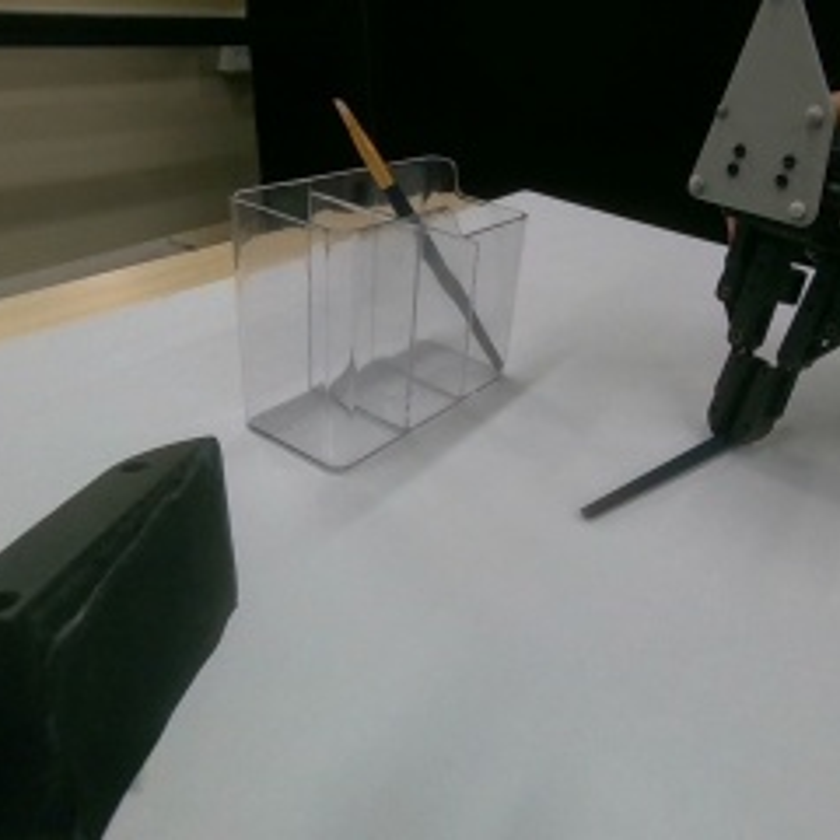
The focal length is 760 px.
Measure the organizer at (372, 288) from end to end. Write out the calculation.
Actual size ≈ 11.7 cm
Opposite edges: (375, 186), (391, 437)
Size in pixels = √((391 - 375)² + (437 - 186)²) = 252 px
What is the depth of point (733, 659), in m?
0.245
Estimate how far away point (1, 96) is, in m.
1.313
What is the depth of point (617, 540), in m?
0.291
